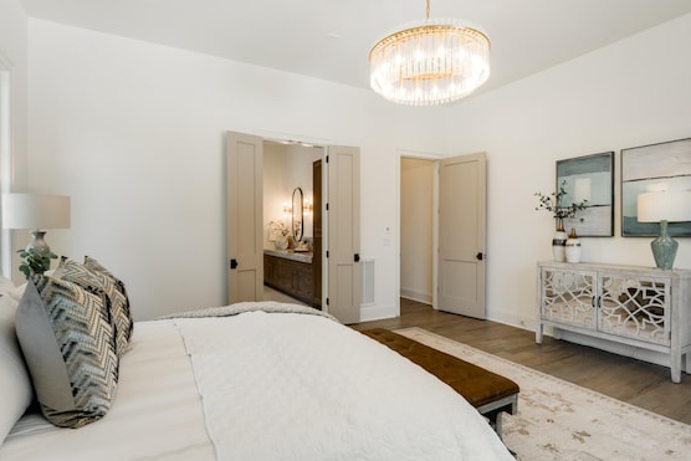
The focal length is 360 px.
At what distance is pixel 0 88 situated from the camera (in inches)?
107

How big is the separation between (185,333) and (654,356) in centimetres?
404

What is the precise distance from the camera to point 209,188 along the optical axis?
3.89 m

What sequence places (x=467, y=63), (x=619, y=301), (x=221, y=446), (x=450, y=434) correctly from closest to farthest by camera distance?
(x=221, y=446) < (x=450, y=434) < (x=467, y=63) < (x=619, y=301)

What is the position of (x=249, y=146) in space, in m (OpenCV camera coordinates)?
(-1.07, -0.93, 3.99)

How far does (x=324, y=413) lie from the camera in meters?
1.09

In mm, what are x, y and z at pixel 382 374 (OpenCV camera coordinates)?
(136, 536, 1334)

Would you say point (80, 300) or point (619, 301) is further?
point (619, 301)

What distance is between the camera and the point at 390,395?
3.92 feet

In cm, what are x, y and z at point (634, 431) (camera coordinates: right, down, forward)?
(176, 123, 220)

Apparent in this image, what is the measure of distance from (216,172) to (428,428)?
3496 millimetres

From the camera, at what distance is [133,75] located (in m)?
3.57

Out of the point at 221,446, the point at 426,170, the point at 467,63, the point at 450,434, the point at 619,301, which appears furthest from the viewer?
the point at 426,170

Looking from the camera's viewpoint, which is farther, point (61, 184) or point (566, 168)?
point (566, 168)

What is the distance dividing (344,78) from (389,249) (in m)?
2.31

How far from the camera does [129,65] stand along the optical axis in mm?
3561

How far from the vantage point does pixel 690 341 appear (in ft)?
10.1

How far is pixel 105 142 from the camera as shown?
136 inches

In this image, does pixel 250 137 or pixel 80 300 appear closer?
pixel 80 300

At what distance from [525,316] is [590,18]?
3.20 metres

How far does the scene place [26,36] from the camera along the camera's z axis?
315 centimetres

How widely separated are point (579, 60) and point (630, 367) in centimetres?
317

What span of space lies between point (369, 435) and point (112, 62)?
404cm
